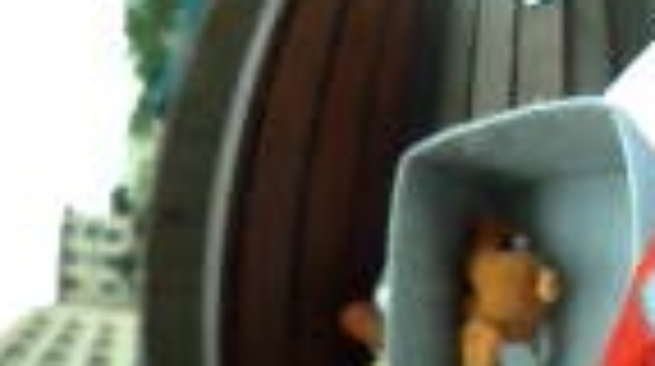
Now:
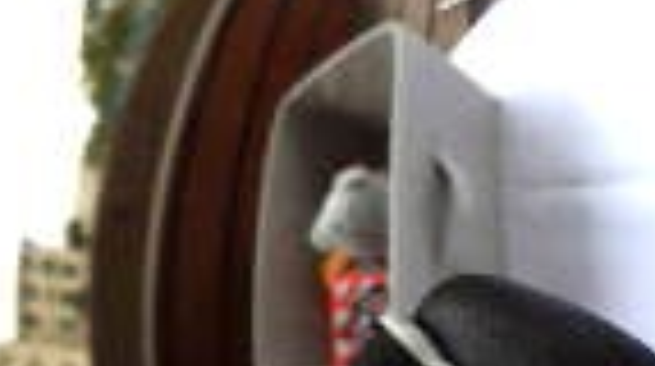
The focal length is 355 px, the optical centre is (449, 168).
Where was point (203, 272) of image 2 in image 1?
[272, 282]
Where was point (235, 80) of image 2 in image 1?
[301, 75]
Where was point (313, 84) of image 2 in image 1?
[455, 138]
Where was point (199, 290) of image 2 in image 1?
[267, 301]
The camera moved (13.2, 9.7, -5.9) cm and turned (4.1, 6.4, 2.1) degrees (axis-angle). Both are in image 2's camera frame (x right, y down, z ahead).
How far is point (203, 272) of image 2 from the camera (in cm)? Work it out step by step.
Same point in image 1: (272, 282)
Lens distortion: too large to triangulate
Depth by eye ~ 85.3 cm
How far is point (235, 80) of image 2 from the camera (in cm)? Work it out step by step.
Same point in image 1: (301, 75)
Lens distortion: too large to triangulate
Depth by eye ~ 105.5 cm
